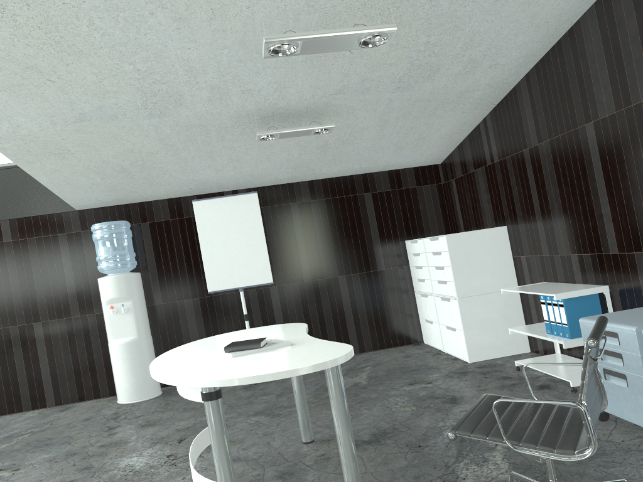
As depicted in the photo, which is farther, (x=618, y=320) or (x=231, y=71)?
(x=231, y=71)

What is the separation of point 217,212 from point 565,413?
406 centimetres

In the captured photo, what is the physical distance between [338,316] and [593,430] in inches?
170

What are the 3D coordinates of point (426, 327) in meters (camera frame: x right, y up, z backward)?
(1.14, -0.94, -6.06)

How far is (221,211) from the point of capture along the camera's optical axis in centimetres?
566

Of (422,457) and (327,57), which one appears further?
(327,57)

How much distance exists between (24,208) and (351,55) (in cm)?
402

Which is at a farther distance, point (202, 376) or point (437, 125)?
point (437, 125)

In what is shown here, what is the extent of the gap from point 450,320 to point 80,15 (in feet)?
12.9

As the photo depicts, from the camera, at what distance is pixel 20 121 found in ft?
12.2

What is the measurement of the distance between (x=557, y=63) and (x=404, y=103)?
1163mm

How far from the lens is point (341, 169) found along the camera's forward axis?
6.01m

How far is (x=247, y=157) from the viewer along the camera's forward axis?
16.9ft

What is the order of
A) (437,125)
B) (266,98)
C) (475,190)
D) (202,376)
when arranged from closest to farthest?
(202,376)
(266,98)
(437,125)
(475,190)

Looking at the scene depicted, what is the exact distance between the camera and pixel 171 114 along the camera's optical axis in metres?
4.01

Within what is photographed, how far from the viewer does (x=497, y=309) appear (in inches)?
198

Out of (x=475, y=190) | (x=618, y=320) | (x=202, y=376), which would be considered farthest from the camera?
(x=475, y=190)

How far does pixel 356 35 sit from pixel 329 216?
3720 millimetres

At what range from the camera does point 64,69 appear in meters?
3.22

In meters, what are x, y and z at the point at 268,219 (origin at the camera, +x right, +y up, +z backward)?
(-0.58, 0.23, -6.11)

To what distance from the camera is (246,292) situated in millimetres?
6041

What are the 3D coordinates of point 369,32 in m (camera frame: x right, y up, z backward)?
(0.22, 0.95, -2.52)

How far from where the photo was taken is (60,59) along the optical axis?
3.12m
